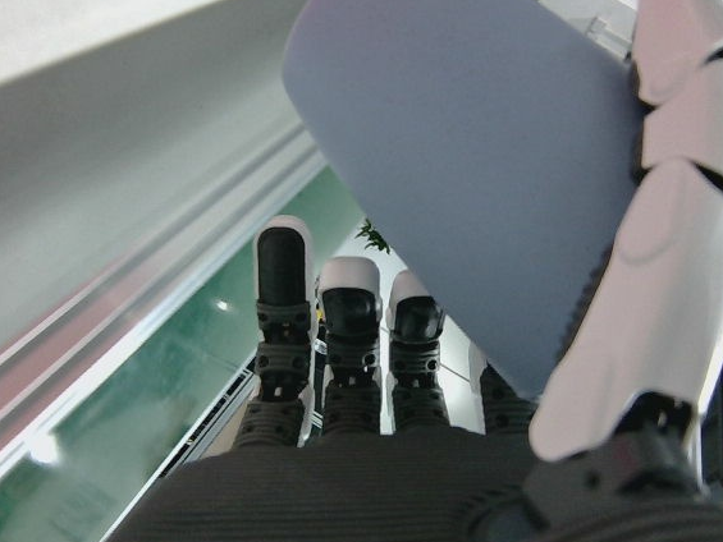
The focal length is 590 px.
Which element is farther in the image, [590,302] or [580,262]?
[580,262]

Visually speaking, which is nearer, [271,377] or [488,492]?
[488,492]

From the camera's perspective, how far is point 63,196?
2.232ft

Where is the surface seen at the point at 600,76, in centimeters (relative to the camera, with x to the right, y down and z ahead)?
(5.9, -4.8, 14.6)

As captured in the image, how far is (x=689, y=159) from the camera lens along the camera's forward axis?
0.353 ft

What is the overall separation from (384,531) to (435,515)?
0.01 m

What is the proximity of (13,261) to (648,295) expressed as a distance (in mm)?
701

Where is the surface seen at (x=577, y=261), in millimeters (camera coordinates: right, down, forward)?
(52, -2, 143)

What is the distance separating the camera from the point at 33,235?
0.67m

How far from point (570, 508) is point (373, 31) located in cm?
12.7

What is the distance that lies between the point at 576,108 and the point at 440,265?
0.171 feet

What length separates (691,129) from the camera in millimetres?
110

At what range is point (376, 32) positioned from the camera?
16.1 cm

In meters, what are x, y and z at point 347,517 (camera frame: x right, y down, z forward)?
(-0.003, 0.046, 0.111)

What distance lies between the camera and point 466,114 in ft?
0.50

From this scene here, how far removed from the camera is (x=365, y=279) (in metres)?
0.21

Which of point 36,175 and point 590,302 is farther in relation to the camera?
point 36,175

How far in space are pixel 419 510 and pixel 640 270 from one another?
0.196 feet

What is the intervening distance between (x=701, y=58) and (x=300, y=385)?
5.65 inches

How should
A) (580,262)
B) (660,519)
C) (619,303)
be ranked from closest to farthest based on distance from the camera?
1. (660,519)
2. (619,303)
3. (580,262)

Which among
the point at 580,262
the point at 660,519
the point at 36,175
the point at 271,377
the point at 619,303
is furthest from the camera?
the point at 36,175

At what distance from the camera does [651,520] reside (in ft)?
0.27

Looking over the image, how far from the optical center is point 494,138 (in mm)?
149
